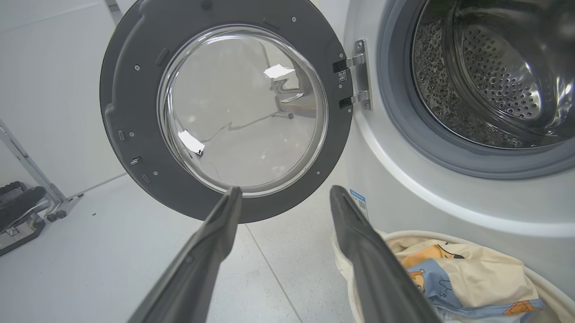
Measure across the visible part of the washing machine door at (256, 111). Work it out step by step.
Physical size ≈ 45.8 cm
Edges: (101, 111), (353, 111)
Size in pixels = 353 - 101 = 252 px
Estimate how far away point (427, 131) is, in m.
0.43
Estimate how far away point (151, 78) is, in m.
0.34
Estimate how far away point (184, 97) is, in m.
0.36
